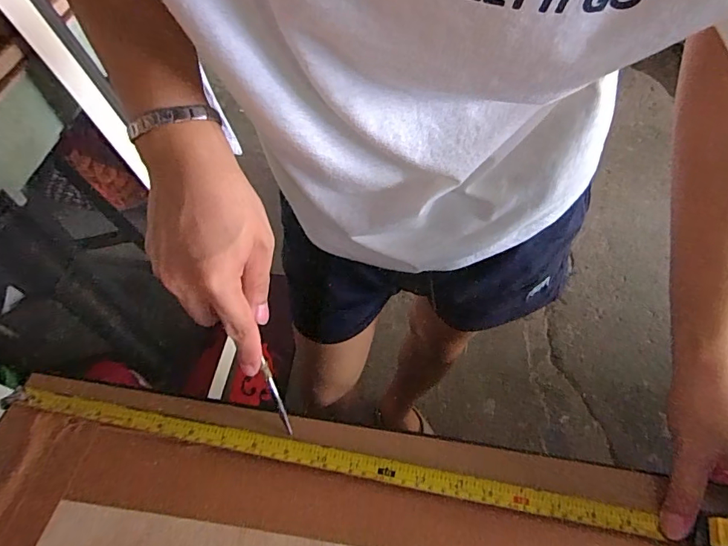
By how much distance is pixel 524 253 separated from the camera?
0.46 meters

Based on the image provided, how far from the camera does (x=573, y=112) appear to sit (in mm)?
351

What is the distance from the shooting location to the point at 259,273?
338 millimetres

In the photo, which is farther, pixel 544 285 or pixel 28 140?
pixel 28 140

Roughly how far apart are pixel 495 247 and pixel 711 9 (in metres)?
0.27

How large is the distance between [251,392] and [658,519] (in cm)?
98.6

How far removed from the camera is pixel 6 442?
375 mm

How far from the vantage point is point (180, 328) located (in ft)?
4.03

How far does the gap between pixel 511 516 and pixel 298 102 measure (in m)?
0.33

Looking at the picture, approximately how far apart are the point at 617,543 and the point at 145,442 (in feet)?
1.17

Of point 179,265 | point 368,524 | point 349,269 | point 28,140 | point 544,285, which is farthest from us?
point 28,140

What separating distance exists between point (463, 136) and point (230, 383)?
1.00 m

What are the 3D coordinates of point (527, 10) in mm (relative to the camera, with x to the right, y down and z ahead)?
(71, -113, 185)

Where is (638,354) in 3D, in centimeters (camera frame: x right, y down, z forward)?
(76.8, 22.6, 120.5)

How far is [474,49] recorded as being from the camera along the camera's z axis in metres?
0.22

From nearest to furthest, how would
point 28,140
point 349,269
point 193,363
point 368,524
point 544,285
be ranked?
point 368,524 < point 349,269 < point 544,285 < point 28,140 < point 193,363

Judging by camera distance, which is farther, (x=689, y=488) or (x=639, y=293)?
(x=639, y=293)

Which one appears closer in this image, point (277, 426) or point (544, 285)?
point (277, 426)

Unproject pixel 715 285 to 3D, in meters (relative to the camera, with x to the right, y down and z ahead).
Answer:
(0.254, 0.009, 0.304)

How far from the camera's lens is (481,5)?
0.19 meters

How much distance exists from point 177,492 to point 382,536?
152mm

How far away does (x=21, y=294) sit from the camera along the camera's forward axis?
1.27m

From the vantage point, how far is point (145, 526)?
1.120ft
